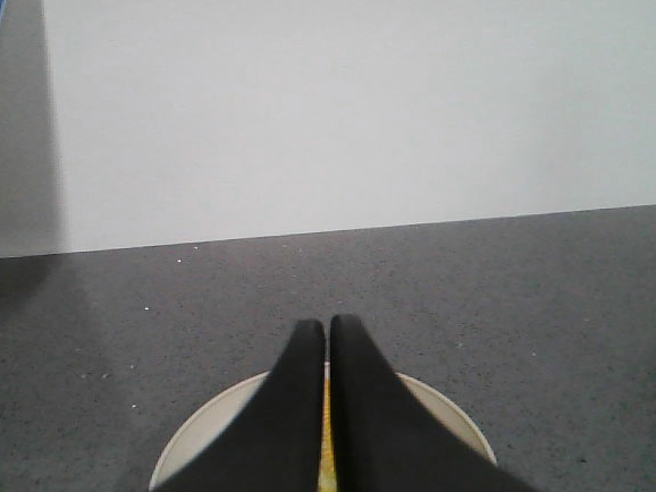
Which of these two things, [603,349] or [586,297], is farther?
[586,297]

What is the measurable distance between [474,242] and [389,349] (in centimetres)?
22.9

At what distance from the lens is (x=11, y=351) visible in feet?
1.65

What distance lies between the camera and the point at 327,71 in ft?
2.09

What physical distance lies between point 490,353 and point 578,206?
368mm

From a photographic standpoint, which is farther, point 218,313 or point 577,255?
point 577,255

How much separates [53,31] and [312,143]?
306 millimetres

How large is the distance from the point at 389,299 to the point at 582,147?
35.6cm

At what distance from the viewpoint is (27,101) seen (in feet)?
2.02

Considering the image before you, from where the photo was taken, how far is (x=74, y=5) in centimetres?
57.9

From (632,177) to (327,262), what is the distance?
427 millimetres

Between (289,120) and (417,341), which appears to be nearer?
(417,341)

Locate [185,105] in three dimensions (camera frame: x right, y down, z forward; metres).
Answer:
(-0.164, -0.161, 0.635)

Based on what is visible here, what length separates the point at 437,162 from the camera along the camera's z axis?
27.46 inches

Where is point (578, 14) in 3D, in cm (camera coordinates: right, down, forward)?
(28.8, -26.8, 63.8)

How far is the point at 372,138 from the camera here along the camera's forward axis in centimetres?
67.5

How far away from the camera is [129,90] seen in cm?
62.1

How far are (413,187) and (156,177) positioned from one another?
319mm

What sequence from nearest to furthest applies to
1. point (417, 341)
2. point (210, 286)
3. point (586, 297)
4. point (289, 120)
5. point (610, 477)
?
point (610, 477) < point (417, 341) < point (586, 297) < point (210, 286) < point (289, 120)

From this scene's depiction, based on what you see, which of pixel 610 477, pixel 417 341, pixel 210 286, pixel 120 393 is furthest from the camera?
pixel 210 286

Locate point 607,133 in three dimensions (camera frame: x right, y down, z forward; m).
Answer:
(0.352, -0.143, 0.705)

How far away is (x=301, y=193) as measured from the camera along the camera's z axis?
2.284ft

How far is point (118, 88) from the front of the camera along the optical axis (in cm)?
61.9
